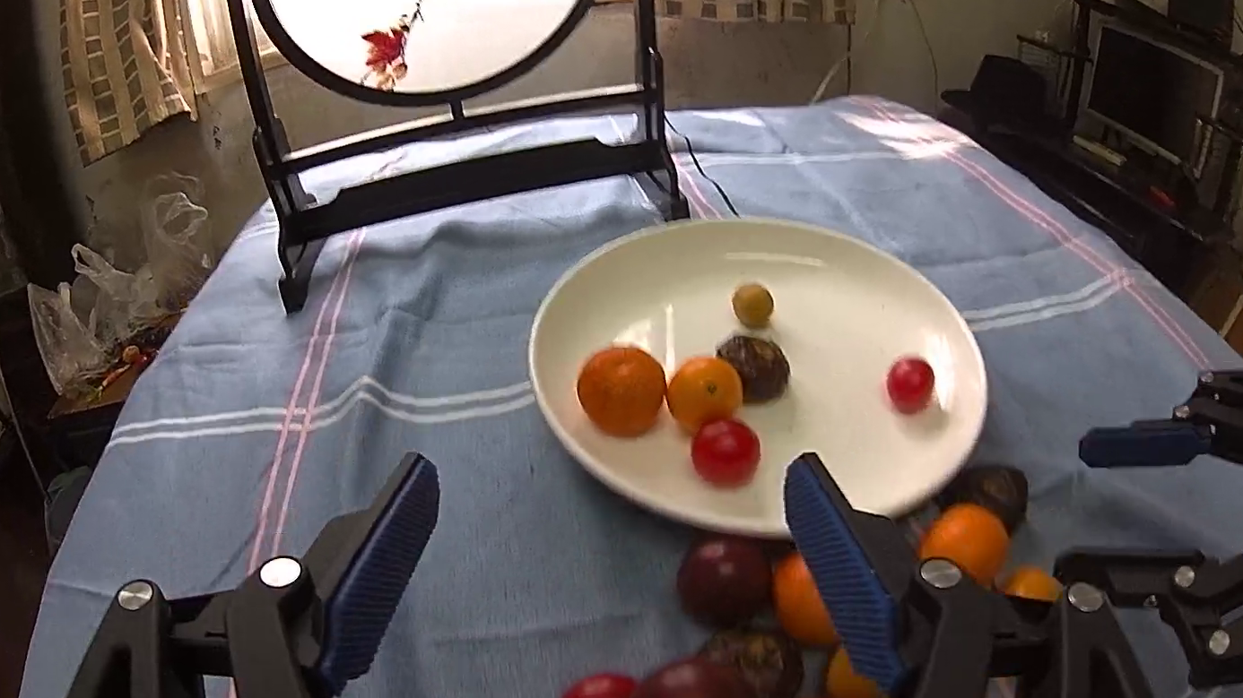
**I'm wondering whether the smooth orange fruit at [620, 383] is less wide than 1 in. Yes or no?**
No.

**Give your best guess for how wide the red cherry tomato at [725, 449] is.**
Approximately 3.1 cm.

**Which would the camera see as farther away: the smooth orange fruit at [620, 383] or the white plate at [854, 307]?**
The white plate.

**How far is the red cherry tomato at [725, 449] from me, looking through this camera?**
Approximately 23.2 cm.

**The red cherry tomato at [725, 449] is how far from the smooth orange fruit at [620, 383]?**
Approximately 5.9 cm.

